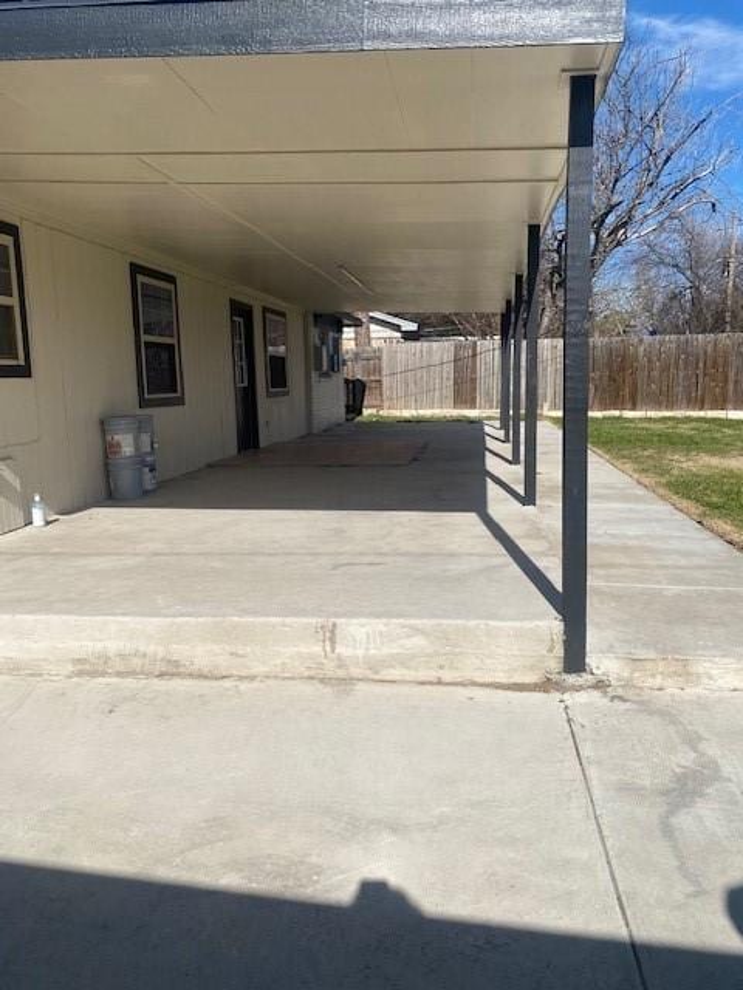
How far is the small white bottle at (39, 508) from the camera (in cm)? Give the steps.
Opposite edges: (38, 493), (40, 527)
True size ≈ 29.9 cm
Apparent size = sqrt((40 - 38)^2 + (527 - 493)^2) = 34 px
Focal length ≈ 800 px
Distance from the camera = focal length * true size / apparent size = 800 * 29.9 / 34 = 703.5 cm
